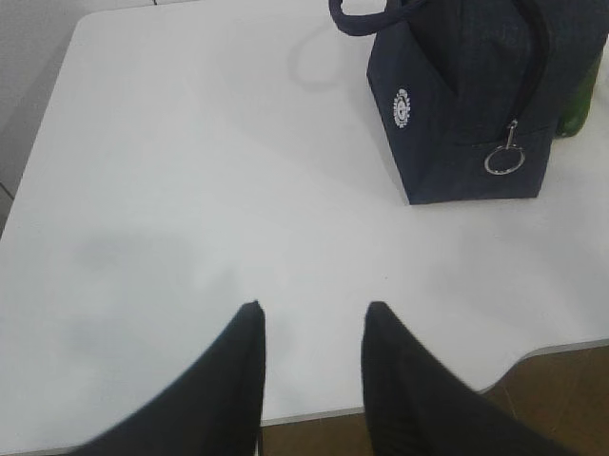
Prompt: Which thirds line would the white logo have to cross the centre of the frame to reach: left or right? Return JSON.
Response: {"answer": "left"}

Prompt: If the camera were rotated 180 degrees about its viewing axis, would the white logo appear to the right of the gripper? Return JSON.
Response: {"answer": "no"}

